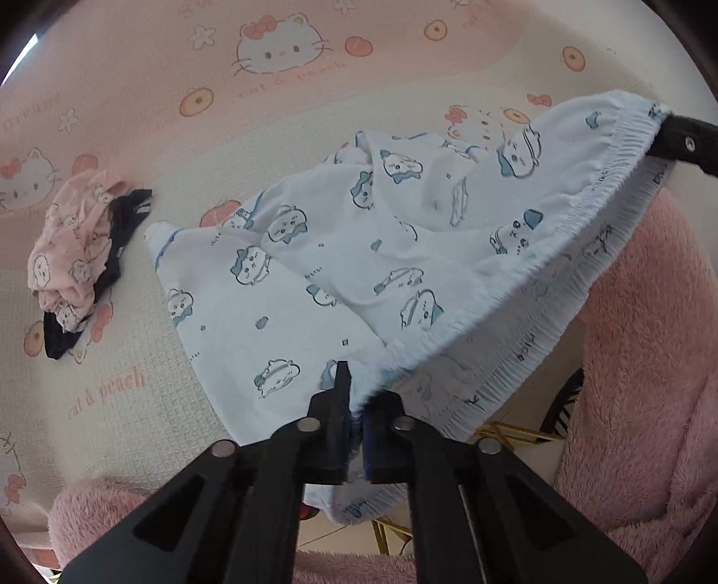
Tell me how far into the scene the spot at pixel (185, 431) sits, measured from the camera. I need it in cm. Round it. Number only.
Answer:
19
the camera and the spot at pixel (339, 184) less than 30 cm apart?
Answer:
Yep
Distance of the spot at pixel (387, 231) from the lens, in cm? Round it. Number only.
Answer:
24
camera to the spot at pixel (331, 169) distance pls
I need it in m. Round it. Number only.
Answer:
0.26
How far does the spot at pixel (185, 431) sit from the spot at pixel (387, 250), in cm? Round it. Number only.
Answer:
24
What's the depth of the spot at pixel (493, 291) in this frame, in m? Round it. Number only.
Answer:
0.10
